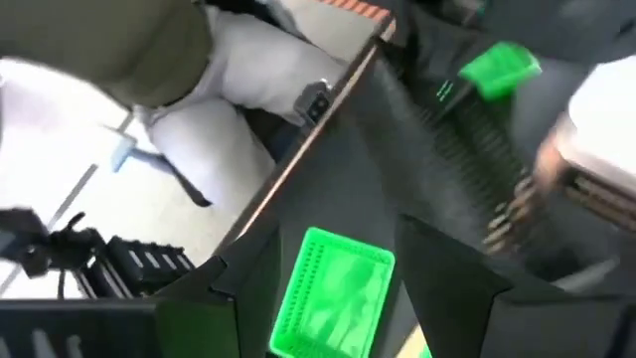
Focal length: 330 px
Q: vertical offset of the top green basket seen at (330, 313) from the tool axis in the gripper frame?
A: down 26.0 centimeters
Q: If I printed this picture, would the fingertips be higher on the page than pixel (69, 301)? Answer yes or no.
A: yes
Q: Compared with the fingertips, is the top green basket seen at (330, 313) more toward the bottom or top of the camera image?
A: bottom
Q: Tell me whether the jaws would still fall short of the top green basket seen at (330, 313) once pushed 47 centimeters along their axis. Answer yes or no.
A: no
